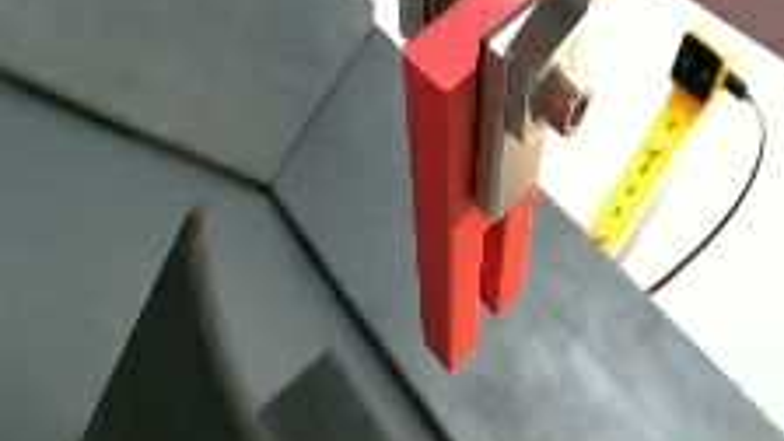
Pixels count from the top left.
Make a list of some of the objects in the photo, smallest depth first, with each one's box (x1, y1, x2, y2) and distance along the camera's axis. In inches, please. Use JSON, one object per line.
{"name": "small black camera", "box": [672, 32, 724, 102], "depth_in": 19.2}
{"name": "yellow perforated bracket", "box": [588, 32, 732, 256], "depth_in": 20.8}

